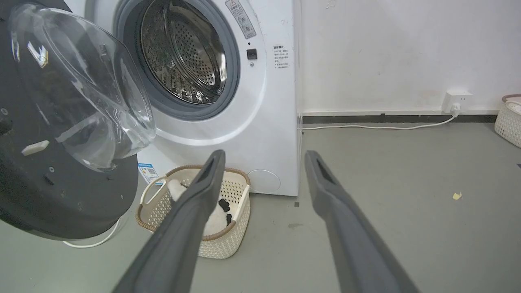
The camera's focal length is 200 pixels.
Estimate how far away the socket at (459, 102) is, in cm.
83.0
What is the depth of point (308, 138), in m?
1.02
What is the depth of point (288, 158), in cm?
58.5
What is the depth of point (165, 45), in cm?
68.8
